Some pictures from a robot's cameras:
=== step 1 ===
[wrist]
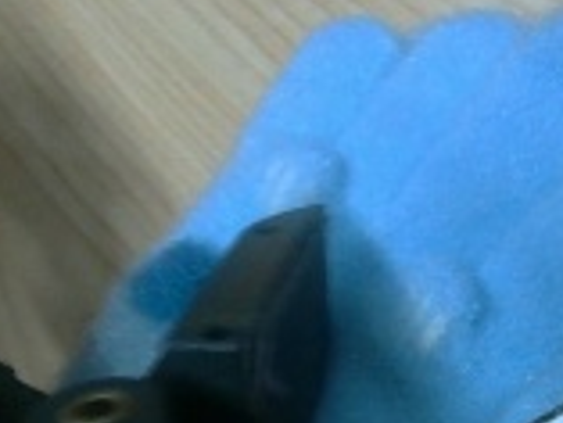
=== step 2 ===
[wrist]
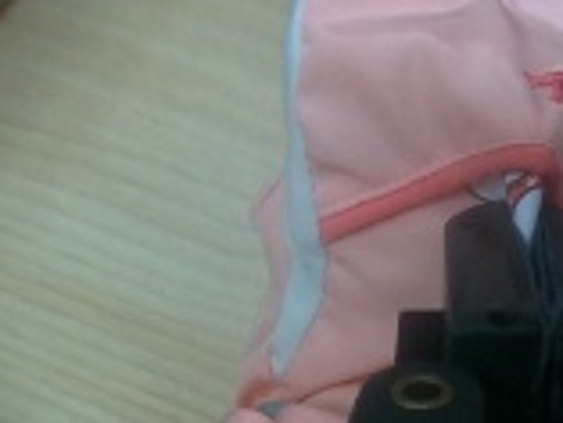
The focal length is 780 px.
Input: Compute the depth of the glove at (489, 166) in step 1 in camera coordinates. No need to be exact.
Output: 10 centimeters.
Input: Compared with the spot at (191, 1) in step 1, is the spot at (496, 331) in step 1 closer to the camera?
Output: Yes.
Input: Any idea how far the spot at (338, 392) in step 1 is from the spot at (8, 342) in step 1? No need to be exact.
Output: 8 centimeters.
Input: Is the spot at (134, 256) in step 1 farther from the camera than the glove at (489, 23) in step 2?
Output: Yes.
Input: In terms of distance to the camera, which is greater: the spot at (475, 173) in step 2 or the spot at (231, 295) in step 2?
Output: The spot at (231, 295) in step 2.
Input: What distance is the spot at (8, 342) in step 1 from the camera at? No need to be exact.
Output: 14 centimeters.
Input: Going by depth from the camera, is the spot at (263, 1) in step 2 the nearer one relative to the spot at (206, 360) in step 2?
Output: No.
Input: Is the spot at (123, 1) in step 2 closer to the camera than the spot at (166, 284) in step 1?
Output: No.
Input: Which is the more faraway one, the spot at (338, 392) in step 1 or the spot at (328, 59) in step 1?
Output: The spot at (328, 59) in step 1.
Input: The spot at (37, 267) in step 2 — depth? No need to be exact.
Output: 26 centimeters.
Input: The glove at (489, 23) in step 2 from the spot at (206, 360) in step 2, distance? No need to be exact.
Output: 14 centimeters.
